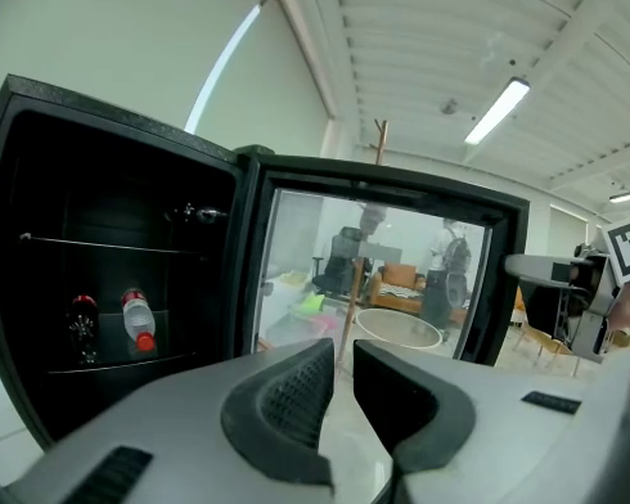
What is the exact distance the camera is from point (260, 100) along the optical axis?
3.691 feet

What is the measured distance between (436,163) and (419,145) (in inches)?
19.02

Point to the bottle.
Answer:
(139,320)

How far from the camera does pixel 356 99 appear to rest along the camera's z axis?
2.22m

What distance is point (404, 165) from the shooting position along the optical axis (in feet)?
10.34

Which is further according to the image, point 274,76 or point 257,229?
point 274,76

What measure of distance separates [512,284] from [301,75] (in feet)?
7.00

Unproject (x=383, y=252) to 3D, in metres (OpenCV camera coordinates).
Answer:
(0.079, 0.001, 0.215)

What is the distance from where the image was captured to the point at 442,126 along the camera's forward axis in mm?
2146

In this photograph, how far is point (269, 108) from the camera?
1237 mm

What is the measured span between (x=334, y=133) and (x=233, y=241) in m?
2.63

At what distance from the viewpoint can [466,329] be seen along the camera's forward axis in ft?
0.59

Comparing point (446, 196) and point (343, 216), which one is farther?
point (343, 216)

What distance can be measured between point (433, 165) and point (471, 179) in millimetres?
794

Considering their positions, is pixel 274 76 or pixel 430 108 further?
pixel 430 108

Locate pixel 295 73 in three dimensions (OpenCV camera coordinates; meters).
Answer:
(-0.221, -1.538, 1.326)

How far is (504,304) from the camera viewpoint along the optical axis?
0.15m

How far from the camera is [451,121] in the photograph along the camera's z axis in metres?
1.96
